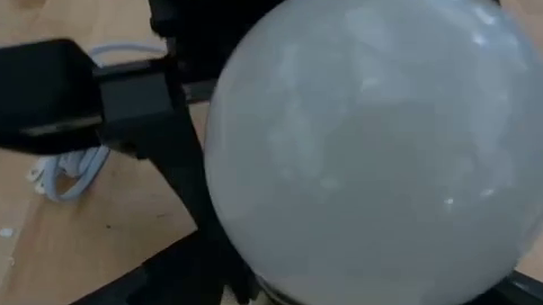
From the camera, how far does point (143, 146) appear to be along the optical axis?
0.12 meters

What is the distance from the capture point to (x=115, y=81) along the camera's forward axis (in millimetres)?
117

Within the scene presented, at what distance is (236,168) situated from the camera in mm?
65

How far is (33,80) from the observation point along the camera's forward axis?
0.355 feet

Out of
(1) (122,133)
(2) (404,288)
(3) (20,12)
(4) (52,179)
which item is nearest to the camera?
(2) (404,288)

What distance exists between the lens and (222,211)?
0.07 meters

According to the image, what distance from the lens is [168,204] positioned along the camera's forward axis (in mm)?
204

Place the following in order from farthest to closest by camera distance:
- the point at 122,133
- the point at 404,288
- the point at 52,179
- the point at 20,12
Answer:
1. the point at 20,12
2. the point at 52,179
3. the point at 122,133
4. the point at 404,288

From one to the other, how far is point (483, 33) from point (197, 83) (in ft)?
0.33

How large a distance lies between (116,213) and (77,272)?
1.40 inches

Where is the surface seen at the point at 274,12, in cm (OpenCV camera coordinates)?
(0.1, -2.6, 7.1)

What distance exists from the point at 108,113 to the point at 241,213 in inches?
2.73

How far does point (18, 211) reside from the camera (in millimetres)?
196

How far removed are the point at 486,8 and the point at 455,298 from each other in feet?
0.17

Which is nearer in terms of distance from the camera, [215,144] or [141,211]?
[215,144]

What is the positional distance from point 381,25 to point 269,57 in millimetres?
19

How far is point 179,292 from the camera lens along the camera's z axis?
69mm

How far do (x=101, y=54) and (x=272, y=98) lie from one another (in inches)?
9.50

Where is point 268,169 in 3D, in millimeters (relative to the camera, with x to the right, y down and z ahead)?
(0, 3, 62)

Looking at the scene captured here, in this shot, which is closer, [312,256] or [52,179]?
[312,256]

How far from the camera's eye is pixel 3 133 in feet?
0.36

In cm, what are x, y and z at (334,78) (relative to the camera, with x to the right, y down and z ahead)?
(1.0, -1.2, 6.1)
